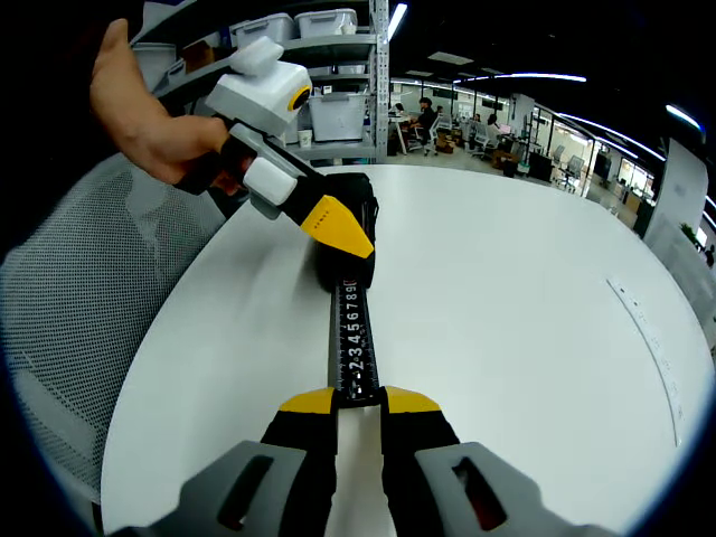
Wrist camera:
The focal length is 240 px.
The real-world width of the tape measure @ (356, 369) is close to 0.023 m.
